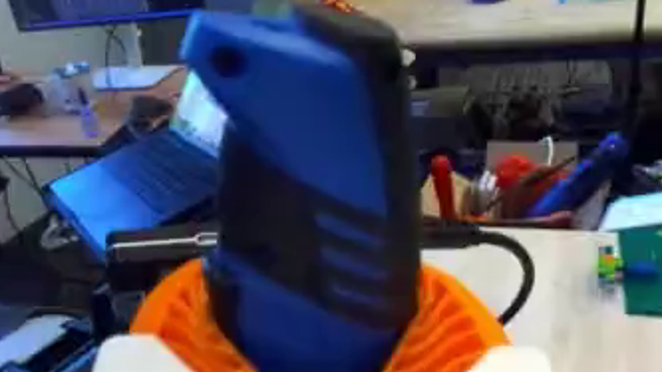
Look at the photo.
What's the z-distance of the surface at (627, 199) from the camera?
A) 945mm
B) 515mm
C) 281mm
A) 945mm
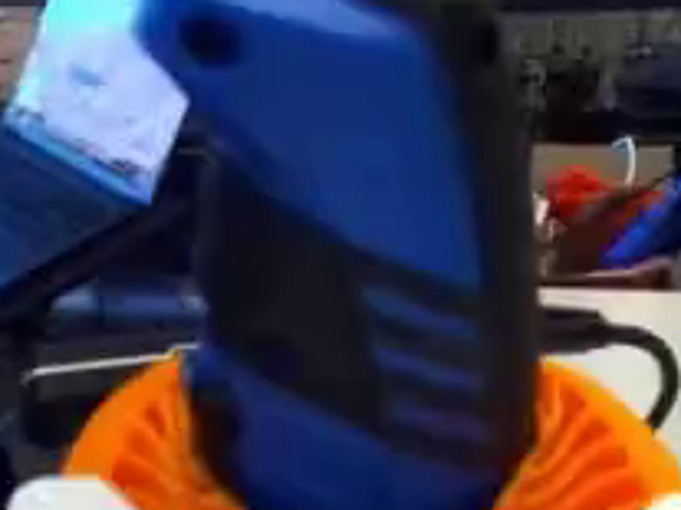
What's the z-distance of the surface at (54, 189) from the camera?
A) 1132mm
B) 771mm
A) 1132mm
